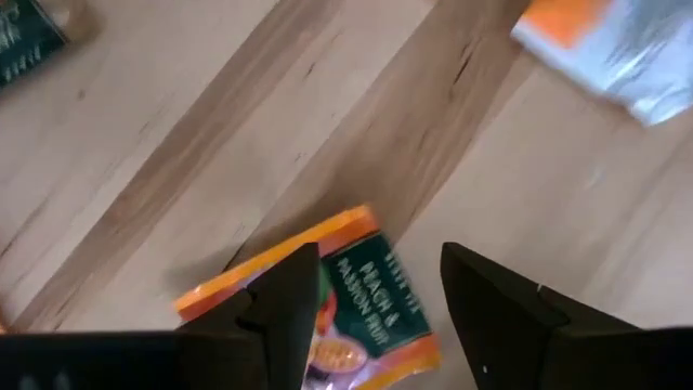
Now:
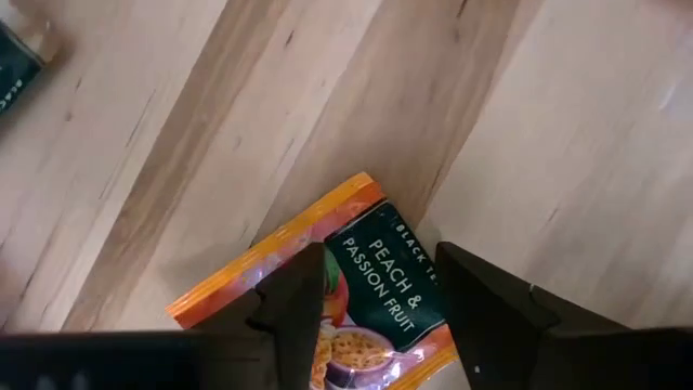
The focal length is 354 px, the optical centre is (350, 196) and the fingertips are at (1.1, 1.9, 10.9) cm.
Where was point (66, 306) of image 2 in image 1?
[45, 276]
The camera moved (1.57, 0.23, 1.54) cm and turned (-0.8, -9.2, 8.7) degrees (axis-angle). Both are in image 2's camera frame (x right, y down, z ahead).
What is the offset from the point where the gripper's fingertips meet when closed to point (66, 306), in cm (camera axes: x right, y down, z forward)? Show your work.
Match in image 1: (45, 276)
Lens distortion: small
With the camera's turn undone = (45, 276) rotated by (0.8, 9.2, -8.7) degrees = (146, 299)
Shift in x = 146 - 66 = 80 px
Pixels from centre = 146 - 350 = -204 px
Depth = (focal length * move right - pixels from centre * move ahead) / shift = (354 * 1.57 - (-204) * 1.54) / 80 = (555.78 - (-314.16)) / 80 = 869.94 / 80 = 10.9 cm
Right of the camera ~ -8.9 cm
Down from the camera ~ 3.4 cm
From the fingertips = (right, down, depth) - fingertips = (-8.9, 3.4, 10.9) - (1.1, 1.9, 10.9) = (-10.0, 1.5, 0.0) cm
Between the fingers? no
